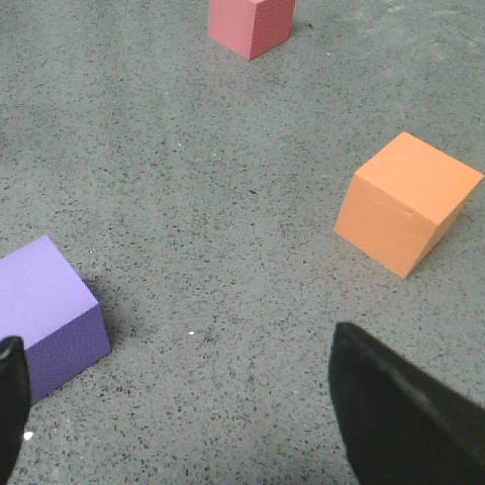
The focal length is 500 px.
[request] What's the left-right separation from the fingertips to the orange cube @ [407, 194]?
[reply] 5.6 in to the right
[request] What's the left-right separation from the fingertips to the purple cube @ [28, 295]?
[reply] 3.3 in to the left
[request] Need depth of the purple cube @ [28, 295] from the camera.
[reply] 10.7 in
[request] So how far away from us is the orange cube @ [407, 194] in this picture?
[reply] 12.4 in
